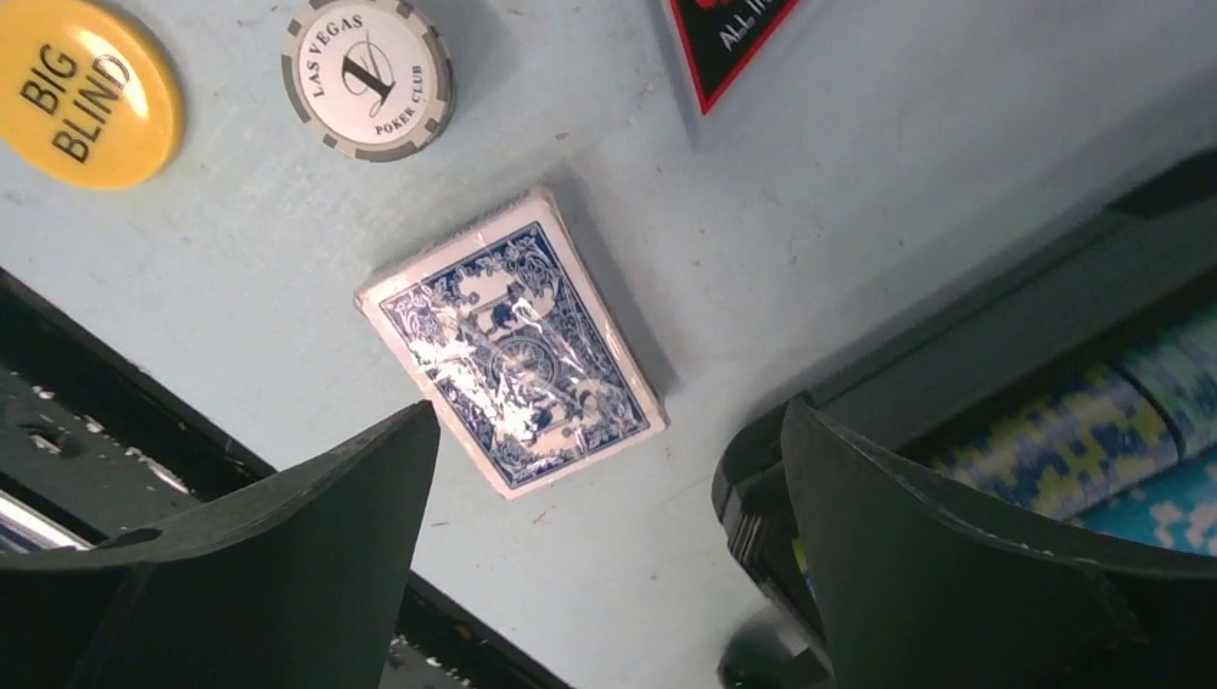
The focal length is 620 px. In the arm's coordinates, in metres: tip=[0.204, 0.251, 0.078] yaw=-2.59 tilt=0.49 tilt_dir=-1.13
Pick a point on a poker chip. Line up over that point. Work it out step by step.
Poker chip: pixel (365, 53)
Where the gripper would land: (598, 334)
Error right in the picture ≈ -0.058 m
Error up in the picture ≈ 0.080 m
Picture right, in the arm's axes = (cos(yaw), sin(yaw)) = (cos(-2.59), sin(-2.59)) = (-0.852, -0.524)
Picture up, in the arm's axes = (-sin(yaw), cos(yaw)) = (0.524, -0.852)
Move = error right · picture right + error up · picture up = -0.058 · (-0.852, -0.524) + 0.080 · (0.524, -0.852) = (0.091, -0.038) m
New position = tip + move = (0.204, 0.251) + (0.091, -0.038) = (0.295, 0.213) m
Distance to move = √(0.091² + (-0.038)²) = 0.099 m
Lined up before moving (within 0.02 m)? 0.099 ≥ 0.02, so no
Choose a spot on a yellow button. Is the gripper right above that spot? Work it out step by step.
Yellow button: pixel (91, 96)
Where the gripper would land: (598, 334)
Error right in the picture ≈ -0.139 m
Error up in the picture ≈ 0.069 m
Picture right, in the arm's axes = (cos(yaw), sin(yaw)) = (cos(-2.59), sin(-2.59)) = (-0.852, -0.524)
Picture up, in the arm's axes = (-sin(yaw), cos(yaw)) = (0.524, -0.852)
Move = error right · picture right + error up · picture up = -0.139 · (-0.852, -0.524) + 0.069 · (0.524, -0.852) = (0.155, 0.014) m
New position = tip + move = (0.204, 0.251) + (0.155, 0.014) = (0.359, 0.265) m
Distance to move = √(0.155² + 0.014²) = 0.156 m
Lined up (within 0.02 m)? 0.156 ≥ 0.02, so no
